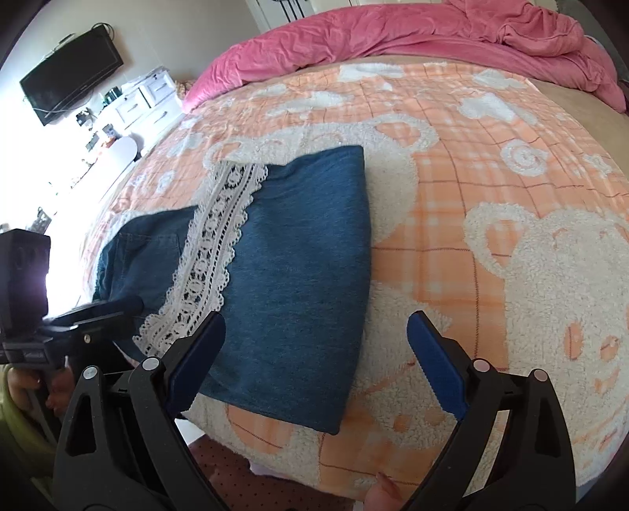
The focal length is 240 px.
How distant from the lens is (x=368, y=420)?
0.368ft

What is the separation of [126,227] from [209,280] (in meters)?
0.166

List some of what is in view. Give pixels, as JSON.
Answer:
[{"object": "lace", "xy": [212, 251]}, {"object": "pink duvet", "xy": [393, 35]}]

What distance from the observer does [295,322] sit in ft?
0.483

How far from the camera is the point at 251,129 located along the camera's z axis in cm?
40.1

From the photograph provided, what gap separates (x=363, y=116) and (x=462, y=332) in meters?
0.304

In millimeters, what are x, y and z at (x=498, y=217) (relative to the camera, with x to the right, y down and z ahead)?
(149, -27, 153)

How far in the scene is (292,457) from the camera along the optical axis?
11.7 cm

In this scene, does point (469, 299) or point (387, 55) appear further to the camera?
point (387, 55)

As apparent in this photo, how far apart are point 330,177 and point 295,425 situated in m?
0.192

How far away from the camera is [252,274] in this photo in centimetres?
17.3

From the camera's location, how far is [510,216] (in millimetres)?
150

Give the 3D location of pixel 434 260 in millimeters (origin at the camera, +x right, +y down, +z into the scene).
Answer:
(84, 6, 155)

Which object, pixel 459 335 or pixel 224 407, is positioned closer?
pixel 459 335

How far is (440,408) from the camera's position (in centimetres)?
10.0

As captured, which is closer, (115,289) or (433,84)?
(115,289)

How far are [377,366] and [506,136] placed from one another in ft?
0.974

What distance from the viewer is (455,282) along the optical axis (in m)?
0.139
